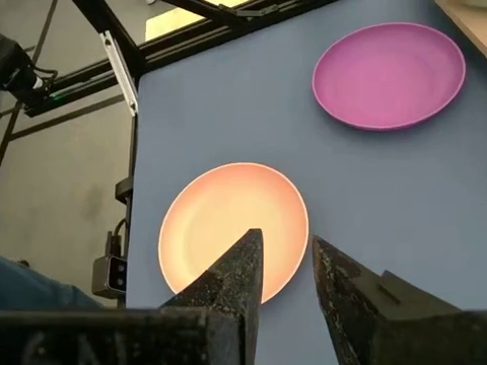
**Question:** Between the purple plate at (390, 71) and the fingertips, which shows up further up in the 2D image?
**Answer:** the purple plate at (390, 71)

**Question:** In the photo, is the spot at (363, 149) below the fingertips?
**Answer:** no

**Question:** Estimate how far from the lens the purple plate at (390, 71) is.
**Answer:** 46.5 cm

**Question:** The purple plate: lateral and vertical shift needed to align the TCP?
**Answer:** right: 18.5 cm, up: 4.4 cm

